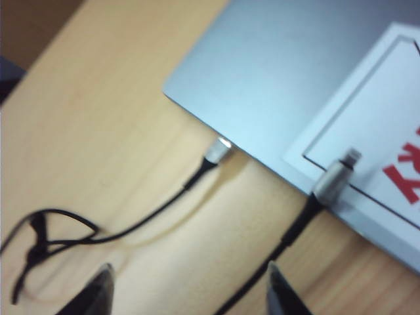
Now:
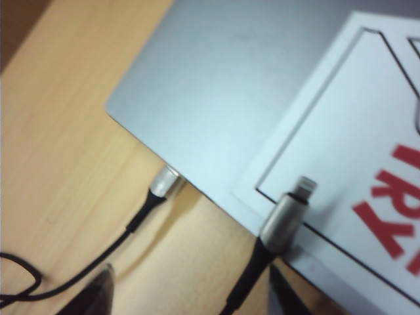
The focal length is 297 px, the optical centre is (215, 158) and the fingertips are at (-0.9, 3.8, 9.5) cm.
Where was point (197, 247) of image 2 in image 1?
[243, 203]
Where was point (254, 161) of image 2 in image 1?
[302, 134]
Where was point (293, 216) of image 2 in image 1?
[341, 178]
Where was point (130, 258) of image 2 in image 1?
[183, 213]
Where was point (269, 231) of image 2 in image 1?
[322, 188]
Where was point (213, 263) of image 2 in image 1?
[257, 216]
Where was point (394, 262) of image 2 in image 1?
[412, 207]
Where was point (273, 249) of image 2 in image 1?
[325, 202]
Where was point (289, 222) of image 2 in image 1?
[338, 182]
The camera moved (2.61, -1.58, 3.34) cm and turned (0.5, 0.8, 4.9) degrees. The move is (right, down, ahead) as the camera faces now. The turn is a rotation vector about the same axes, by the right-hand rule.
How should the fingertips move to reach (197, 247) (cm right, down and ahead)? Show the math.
In image 1: (243, 203)
Lens distortion: small
Corrected for the turn = (243, 203) rotated by (-0.5, -0.8, -4.9) degrees = (243, 203)
Shift in x = 243 − 197 = 46 px
Pixels from centre = 243 − 215 = 28 px
Depth = (focal length × move right − pixels from centre × move ahead) / shift = (297 × 2.61 − 28 × 3.34) / 46 = (775.17 − 93.52) / 46 = 681.65 / 46 = 14.8 cm
Right of the camera = (x − centre x) × depth / focal length = (197 − 215) × 14.8 / 297 = -0.9 cm
Down from the camera = (y − centre y) × depth / focal length = (247 − 158) × 14.8 / 297 = 4.4 cm
Offset = (right, down, depth) − fingertips = (-0.9, 4.4, 14.8) − (-0.9, 3.8, 9.5) = (0.0, 0.6, 5.3) cm
Between the fingers? no
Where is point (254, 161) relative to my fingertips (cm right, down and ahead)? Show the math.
In image 1: (302, 134)
Lens distortion: small
Corrected for the turn = (302, 134) rotated by (-0.5, -0.8, -4.9) degrees = (295, 130)
Shift in x = 295 − 254 = 41 px
Pixels from centre = 295 − 215 = 80 px
Depth = (focal length × move right − pixels from centre × move ahead) / shift = (297 × 2.61 − 80 × 3.34) / 41 = (775.17 − 267.2) / 41 = 507.97 / 41 = 12.4 cm
Right of the camera = (x − centre x) × depth / focal length = (254 − 215) × 12.4 / 297 = 1.6 cm
Down from the camera = (y − centre y) × depth / focal length = (161 − 158) × 12.4 / 297 = 0.1 cm
Offset = (right, down, depth) − fingertips = (1.6, 0.1, 12.4) − (-0.9, 3.8, 9.5) = (2.5, -3.7, 2.9) cm
Between the fingers? no
